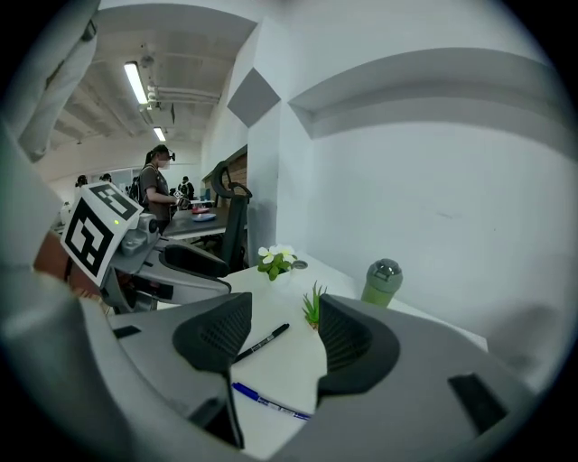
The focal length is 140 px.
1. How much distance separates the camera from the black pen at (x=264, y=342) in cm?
23.5 cm
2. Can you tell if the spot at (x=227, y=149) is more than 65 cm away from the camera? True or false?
true
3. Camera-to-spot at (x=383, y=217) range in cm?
43.4 cm
